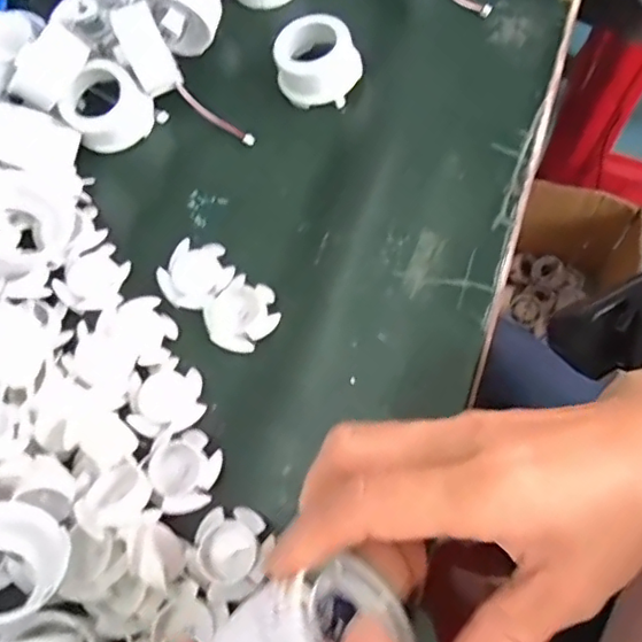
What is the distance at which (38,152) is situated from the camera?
40.4 cm

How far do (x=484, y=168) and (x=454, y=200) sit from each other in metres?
0.029

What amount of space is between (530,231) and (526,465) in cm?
87.2

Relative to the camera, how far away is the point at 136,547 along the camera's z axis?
0.308 meters

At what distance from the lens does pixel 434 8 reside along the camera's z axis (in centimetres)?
43.6

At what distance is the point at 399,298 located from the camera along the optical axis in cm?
36.6

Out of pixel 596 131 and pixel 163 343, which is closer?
pixel 163 343

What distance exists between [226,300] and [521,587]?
0.741ft

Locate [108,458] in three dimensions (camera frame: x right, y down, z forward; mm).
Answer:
(-105, 68, 335)

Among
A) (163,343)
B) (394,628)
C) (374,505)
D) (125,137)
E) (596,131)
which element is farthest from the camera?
(596,131)

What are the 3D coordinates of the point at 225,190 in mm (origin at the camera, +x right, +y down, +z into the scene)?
(-59, -83, 408)

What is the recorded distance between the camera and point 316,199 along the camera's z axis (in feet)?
1.289

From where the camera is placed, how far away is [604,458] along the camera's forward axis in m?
0.203

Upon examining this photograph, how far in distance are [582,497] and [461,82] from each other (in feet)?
0.987

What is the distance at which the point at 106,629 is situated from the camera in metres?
0.322

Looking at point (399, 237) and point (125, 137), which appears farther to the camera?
point (125, 137)

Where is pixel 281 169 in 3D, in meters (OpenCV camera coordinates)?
(-0.024, -0.095, 0.402)

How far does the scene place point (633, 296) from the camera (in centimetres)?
26.9

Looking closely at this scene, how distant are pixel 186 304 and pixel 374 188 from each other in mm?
131

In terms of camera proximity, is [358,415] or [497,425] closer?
[497,425]

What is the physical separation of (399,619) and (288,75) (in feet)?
1.024

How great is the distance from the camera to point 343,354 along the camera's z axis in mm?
361

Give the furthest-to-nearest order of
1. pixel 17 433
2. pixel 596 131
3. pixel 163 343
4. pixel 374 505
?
pixel 596 131, pixel 163 343, pixel 17 433, pixel 374 505
